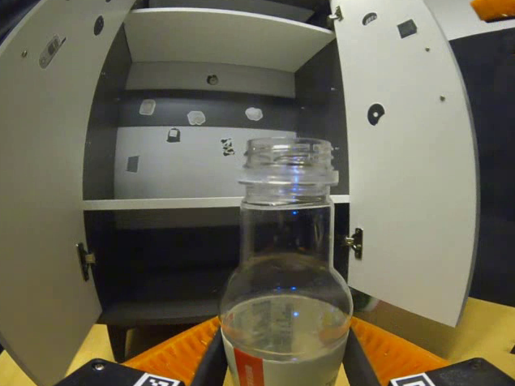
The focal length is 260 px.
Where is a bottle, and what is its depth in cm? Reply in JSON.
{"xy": [284, 310], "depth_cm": 9.5}
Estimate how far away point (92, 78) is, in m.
0.26
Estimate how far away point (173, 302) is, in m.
0.39
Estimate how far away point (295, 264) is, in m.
0.10
